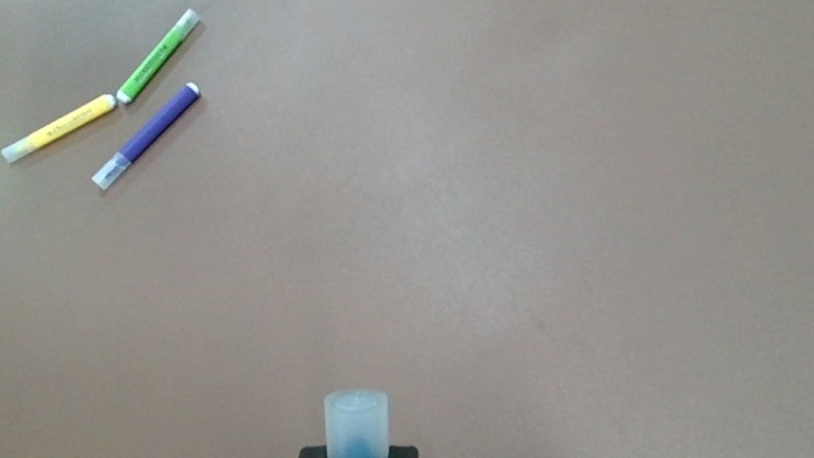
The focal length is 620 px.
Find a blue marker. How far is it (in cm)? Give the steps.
Location: (162, 120)
Edge pixels: (98, 184), (196, 86)
Size in the image = √((196 - 98)² + (184 - 86)²) = 139 px
Real size ≈ 13.0 cm
Distance = focal length × real size / size in the image = 620 × 13.0 / 139 = 58.0 cm
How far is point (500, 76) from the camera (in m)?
0.484
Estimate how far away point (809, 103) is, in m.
0.384
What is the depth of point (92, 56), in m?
0.715
